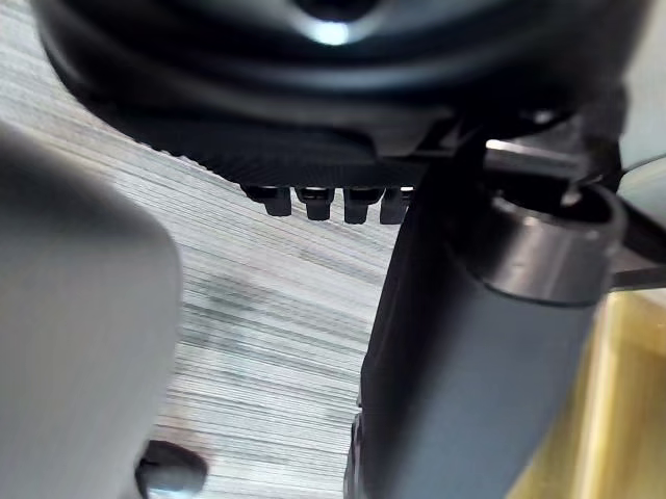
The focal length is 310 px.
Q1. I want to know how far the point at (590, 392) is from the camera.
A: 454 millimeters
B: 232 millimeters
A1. A

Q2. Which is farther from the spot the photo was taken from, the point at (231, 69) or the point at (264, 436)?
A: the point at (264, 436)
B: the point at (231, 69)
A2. A

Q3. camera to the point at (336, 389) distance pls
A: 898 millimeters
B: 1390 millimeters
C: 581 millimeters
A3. C

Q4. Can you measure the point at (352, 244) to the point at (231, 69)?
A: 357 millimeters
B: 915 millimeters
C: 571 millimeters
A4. C

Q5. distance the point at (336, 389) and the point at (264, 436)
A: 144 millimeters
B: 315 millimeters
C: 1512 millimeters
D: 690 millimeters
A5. A

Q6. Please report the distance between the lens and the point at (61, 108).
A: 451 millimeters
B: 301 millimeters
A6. A

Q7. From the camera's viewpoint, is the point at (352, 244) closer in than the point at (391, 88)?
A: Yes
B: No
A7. B

